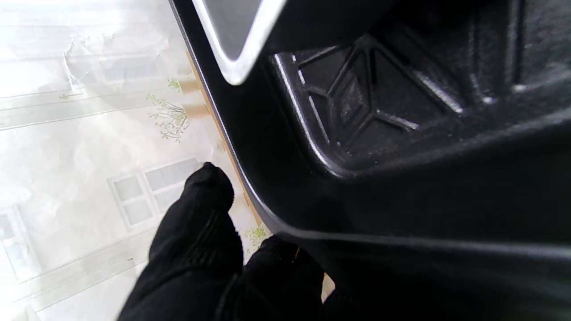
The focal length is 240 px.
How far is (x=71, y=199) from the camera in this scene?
0.38 meters

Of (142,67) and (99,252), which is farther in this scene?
(142,67)

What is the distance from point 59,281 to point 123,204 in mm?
133

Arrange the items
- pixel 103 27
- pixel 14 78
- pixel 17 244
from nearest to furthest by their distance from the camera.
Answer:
1. pixel 17 244
2. pixel 14 78
3. pixel 103 27

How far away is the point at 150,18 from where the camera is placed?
504 millimetres

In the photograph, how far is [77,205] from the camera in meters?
0.38

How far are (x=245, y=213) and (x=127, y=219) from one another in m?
0.21

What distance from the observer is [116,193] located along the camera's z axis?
0.41 m

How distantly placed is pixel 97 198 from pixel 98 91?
19.0cm

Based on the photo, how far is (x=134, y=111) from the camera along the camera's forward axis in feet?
1.48

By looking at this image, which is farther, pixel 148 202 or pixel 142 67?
pixel 142 67

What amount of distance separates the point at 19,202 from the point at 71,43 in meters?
0.28

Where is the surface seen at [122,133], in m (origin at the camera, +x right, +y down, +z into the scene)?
(-0.281, -0.067, 0.432)

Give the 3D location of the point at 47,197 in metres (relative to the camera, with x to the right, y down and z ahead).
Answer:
(-0.353, 0.041, 0.363)

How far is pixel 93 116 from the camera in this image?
416mm

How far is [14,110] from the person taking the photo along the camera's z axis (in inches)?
14.46

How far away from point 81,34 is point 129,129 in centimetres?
19.5

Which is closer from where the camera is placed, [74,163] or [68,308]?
[68,308]

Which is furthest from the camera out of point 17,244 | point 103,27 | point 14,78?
point 103,27

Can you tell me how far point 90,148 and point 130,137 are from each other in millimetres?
61

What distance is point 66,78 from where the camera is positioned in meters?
0.41

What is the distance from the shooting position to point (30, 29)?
40.0cm

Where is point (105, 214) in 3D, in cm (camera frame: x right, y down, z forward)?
(-28.5, 7.1, 39.5)
